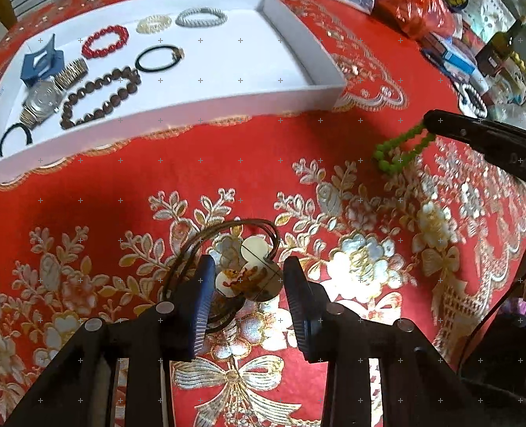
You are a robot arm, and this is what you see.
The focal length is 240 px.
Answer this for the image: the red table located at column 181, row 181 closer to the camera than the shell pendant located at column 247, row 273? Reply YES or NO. NO
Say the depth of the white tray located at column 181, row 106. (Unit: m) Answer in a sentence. The white tray located at column 181, row 106 appears at a camera distance of 0.141 m.
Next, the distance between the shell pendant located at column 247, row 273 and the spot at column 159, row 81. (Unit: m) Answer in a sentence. A straight line from the shell pendant located at column 247, row 273 to the spot at column 159, row 81 would be 0.175 m long.
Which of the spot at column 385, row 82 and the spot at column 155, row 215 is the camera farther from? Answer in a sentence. Depth comparison of the spot at column 385, row 82 and the spot at column 155, row 215: the farther is the spot at column 385, row 82.
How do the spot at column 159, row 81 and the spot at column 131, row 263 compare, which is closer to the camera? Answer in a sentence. Between the spot at column 159, row 81 and the spot at column 131, row 263, the one closer to the camera is the spot at column 131, row 263.
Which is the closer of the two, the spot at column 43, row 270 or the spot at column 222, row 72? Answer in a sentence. For the spot at column 43, row 270 versus the spot at column 222, row 72, closer to the camera is the spot at column 43, row 270.
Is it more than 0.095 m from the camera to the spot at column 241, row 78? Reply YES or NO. YES
